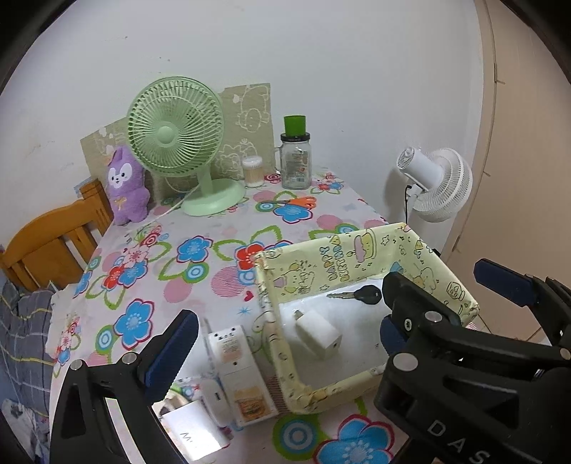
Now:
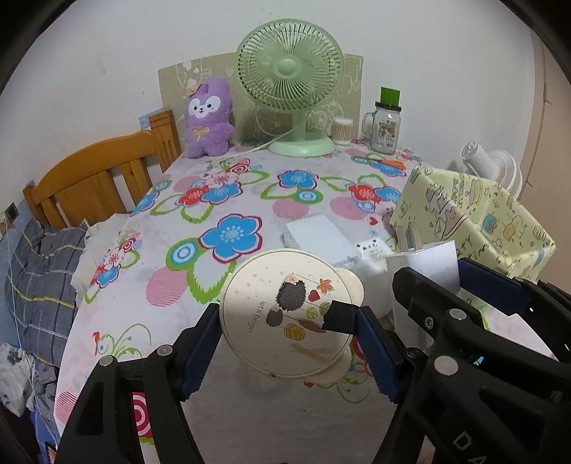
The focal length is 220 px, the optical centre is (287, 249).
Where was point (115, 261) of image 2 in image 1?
[66, 342]
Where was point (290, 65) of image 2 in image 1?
[168, 133]
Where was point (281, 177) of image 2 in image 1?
[180, 249]
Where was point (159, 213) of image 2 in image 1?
[91, 297]
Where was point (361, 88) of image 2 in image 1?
[271, 119]
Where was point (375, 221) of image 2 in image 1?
[251, 296]
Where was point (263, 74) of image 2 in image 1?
[148, 146]
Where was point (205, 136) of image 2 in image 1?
[124, 206]
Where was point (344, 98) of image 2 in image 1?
[254, 134]
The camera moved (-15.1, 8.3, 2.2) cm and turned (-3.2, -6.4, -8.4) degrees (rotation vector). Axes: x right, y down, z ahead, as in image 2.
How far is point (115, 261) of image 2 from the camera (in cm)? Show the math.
Same point in image 1: (66, 342)
Lens distortion: too large to triangulate
Depth by eye: about 24.7 cm
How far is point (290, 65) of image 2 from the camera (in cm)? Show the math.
Same point in image 1: (168, 133)
Lens distortion: too large to triangulate
Depth by eye: about 29.8 cm
